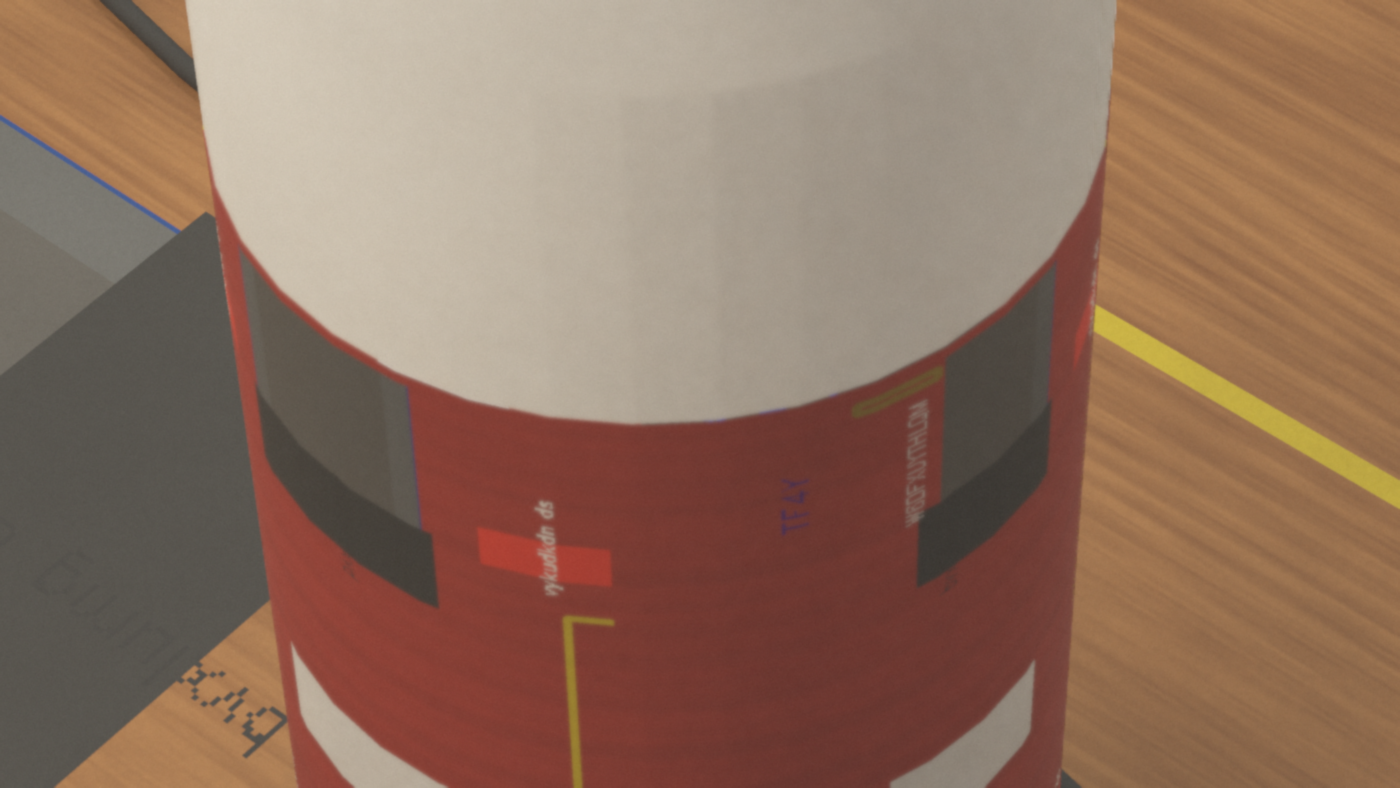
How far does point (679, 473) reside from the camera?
0.351 meters

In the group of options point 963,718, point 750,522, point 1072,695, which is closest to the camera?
point 750,522

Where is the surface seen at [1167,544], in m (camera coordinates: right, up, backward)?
(0.056, -0.018, -0.532)

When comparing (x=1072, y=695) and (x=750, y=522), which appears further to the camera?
(x=1072, y=695)

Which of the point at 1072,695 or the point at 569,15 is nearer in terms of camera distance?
the point at 569,15

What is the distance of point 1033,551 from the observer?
38.6 cm

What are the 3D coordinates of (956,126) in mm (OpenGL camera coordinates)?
(19, 20, -333)

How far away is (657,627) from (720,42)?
2.57 inches

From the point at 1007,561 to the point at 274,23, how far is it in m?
0.088

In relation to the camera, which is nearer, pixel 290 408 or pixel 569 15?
pixel 569 15

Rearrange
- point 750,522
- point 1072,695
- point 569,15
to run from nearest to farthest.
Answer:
point 569,15 → point 750,522 → point 1072,695

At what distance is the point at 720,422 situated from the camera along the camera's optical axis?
347 millimetres

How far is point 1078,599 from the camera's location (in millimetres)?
526

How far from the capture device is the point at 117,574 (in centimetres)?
53.1

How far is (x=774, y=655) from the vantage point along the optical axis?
14.58 inches

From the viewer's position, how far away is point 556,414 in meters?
0.347

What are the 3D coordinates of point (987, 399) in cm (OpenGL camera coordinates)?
(2.3, 0.0, -36.1)

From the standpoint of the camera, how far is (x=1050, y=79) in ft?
1.119

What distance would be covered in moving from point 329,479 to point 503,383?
0.098ft

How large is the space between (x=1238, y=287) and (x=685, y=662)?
8.08 inches

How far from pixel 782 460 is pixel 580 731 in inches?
1.52

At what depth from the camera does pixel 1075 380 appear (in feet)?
1.244
